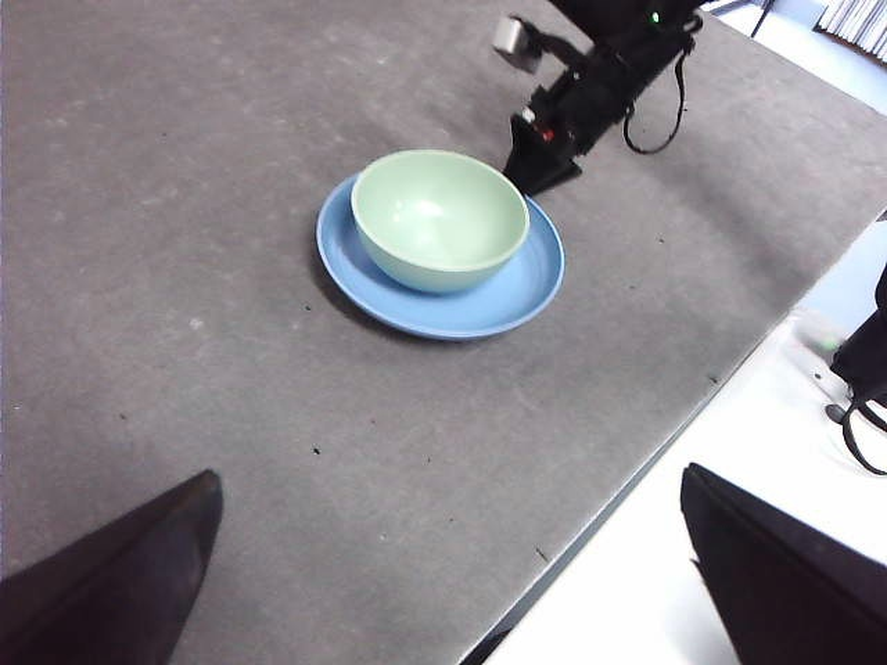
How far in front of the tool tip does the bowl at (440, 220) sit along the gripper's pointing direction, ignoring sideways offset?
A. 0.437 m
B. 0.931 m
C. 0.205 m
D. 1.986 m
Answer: A
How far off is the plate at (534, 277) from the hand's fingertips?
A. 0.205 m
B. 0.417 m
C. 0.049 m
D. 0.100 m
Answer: B
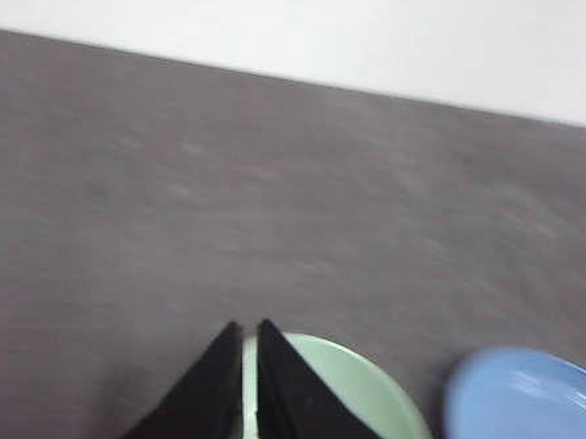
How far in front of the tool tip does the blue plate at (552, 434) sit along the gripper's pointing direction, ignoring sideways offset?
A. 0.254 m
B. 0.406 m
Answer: A
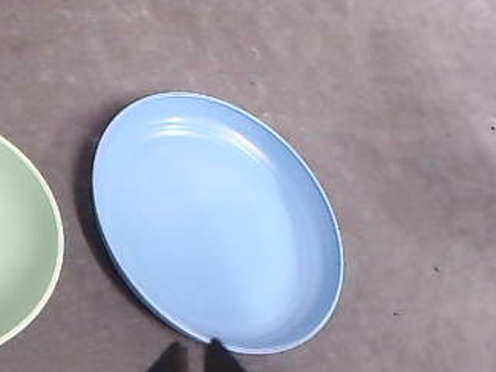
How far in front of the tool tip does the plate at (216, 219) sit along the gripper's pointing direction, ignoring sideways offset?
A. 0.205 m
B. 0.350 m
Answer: B
